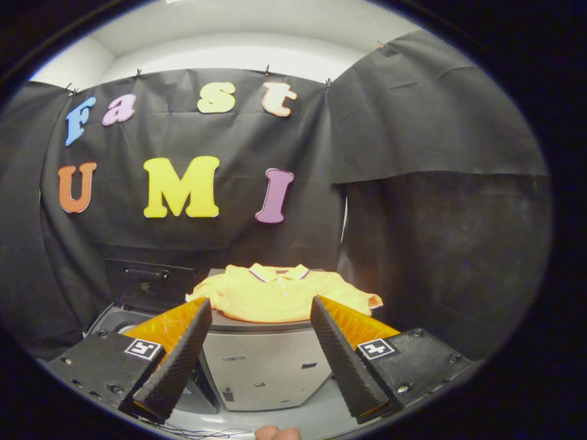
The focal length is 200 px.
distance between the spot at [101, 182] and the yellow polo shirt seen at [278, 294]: 1025mm
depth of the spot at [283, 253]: 983mm
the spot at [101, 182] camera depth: 603mm
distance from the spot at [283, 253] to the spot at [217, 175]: 542mm
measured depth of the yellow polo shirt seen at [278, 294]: 421mm
